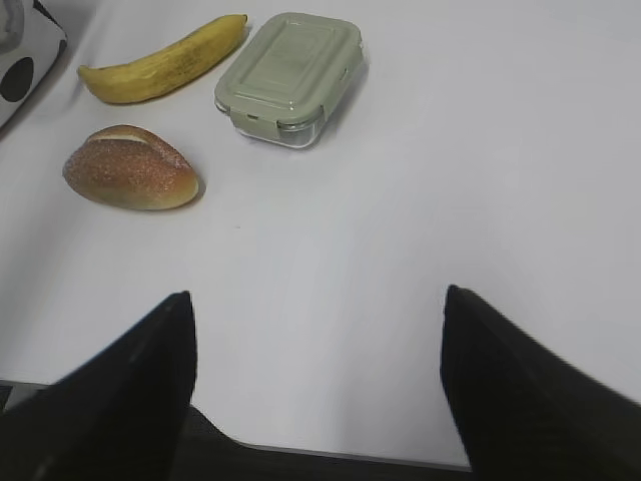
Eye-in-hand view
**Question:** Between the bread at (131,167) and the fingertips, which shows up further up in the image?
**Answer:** the bread at (131,167)

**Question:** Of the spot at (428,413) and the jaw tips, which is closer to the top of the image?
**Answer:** the jaw tips

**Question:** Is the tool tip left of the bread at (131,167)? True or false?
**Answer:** false

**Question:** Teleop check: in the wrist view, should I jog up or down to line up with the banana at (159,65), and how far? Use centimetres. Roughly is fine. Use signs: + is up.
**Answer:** 1

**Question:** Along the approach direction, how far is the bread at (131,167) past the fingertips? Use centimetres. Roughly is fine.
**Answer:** 28

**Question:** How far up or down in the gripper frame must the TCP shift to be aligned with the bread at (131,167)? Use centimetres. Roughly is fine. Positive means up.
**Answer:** -5

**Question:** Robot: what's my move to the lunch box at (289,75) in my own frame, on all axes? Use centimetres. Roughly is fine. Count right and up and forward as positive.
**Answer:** [-2, 1, 34]

